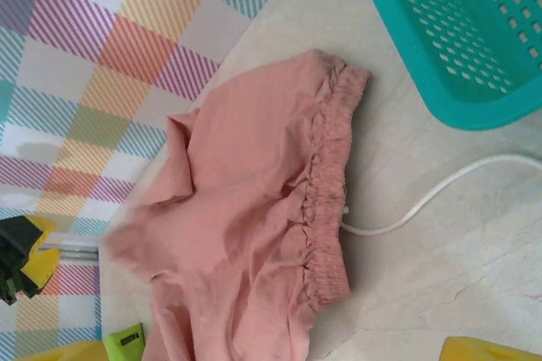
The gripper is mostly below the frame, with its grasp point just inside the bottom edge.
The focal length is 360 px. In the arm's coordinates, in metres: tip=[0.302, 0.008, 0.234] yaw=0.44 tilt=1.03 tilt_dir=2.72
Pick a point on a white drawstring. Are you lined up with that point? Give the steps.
White drawstring: at (540, 165)
Where the gripper would land if lowered vertically: (518, 327)
Error right in the picture ≈ 0.031 m
Error up in the picture ≈ 0.105 m
Picture right, in the arm's axes = (cos(yaw), sin(yaw)) = (cos(0.44), sin(0.44)) = (0.905, 0.426)
Picture up, in the arm's axes = (-sin(yaw), cos(yaw)) = (-0.426, 0.905)
Move = error right × picture right + error up × picture up = 0.031 × (0.905, 0.426) + 0.105 × (-0.426, 0.905) = (-0.017, 0.108) m
Target = tip + move = (0.302, 0.008) + (-0.017, 0.108) = (0.285, 0.116) m
Distance to move = √((-0.017)² + 0.108²) = 0.109 m
Lined up (within 0.02 m)? 0.109 ≥ 0.02, so no
